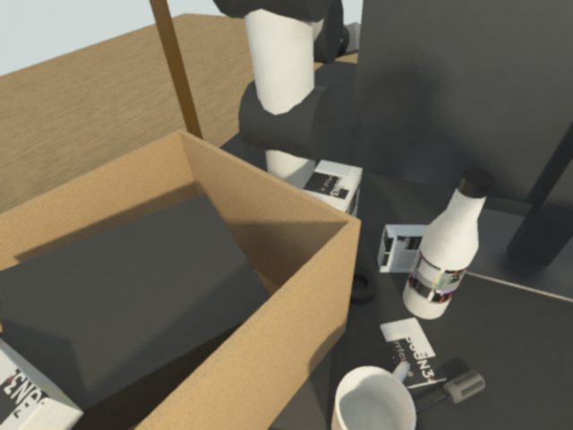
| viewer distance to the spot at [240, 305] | 30.1 cm |
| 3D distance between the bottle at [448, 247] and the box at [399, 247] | 11.6 cm |
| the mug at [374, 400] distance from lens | 38.0 cm |
